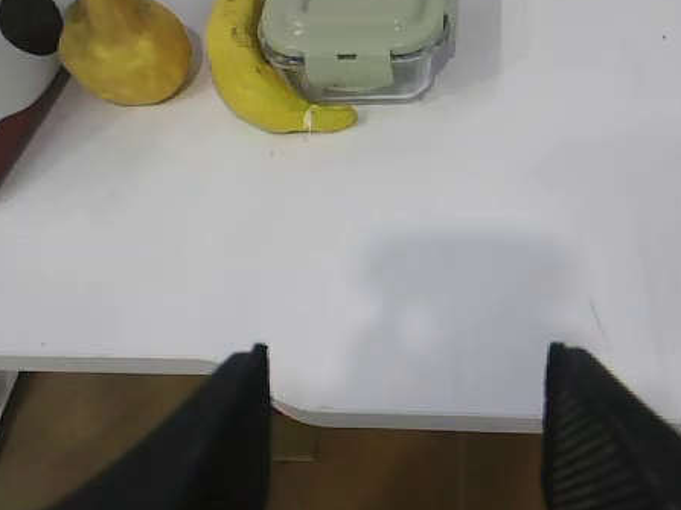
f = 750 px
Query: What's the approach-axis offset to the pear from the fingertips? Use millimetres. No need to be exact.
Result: 338
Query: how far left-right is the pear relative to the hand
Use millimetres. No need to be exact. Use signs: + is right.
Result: -150
